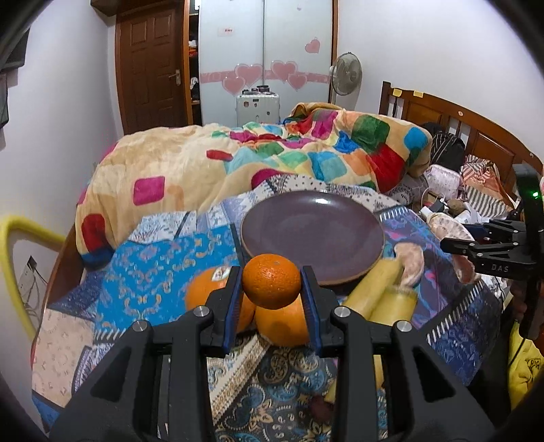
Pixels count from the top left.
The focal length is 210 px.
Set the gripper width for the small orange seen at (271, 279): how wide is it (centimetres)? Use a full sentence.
From the image, the width of the small orange seen at (271, 279) is estimated at 3.0 centimetres.
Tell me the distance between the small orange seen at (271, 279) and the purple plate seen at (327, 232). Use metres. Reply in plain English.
Straight-line distance, the small orange seen at (271, 279) to the purple plate seen at (327, 232): 0.202 metres.
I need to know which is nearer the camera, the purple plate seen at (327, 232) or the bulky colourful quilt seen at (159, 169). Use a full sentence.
In this photo, of the purple plate seen at (327, 232) and the bulky colourful quilt seen at (159, 169), the one closer to the camera is the purple plate.
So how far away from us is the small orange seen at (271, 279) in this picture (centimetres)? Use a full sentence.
From the viewpoint of this photo, the small orange seen at (271, 279) is 10.0 centimetres away.
